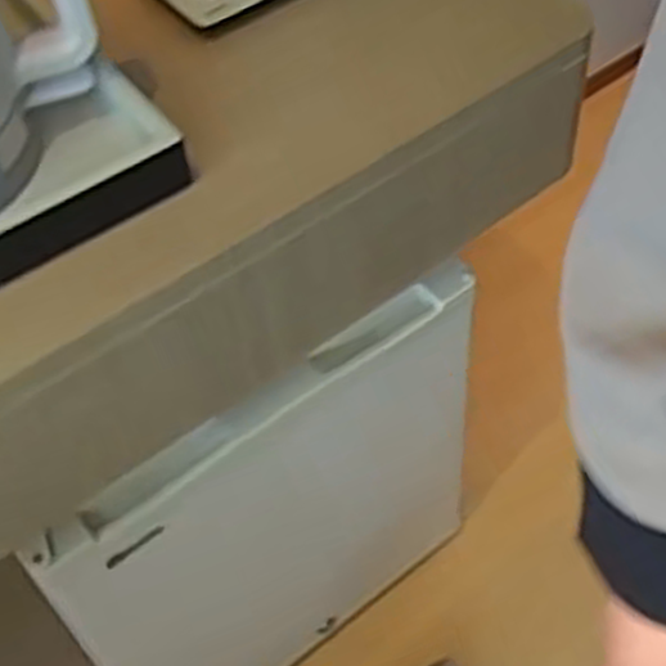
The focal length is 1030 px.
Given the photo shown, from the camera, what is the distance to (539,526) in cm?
120.4

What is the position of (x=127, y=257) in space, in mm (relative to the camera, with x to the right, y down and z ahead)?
(-115, -45, 609)

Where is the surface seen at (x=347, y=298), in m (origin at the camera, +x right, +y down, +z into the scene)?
(0.012, -0.025, 0.735)

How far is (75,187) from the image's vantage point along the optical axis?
592 mm

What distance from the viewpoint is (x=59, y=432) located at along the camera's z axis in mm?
630

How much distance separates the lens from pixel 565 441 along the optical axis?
4.065 feet

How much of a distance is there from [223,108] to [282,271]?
0.381 feet

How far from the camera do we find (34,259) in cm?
60.0

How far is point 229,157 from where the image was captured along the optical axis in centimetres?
65.2

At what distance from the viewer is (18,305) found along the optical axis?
59.3cm

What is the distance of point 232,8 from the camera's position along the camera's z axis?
723 millimetres

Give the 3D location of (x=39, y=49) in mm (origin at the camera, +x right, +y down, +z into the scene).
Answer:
(-165, -163, 603)

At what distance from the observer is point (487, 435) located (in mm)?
1402
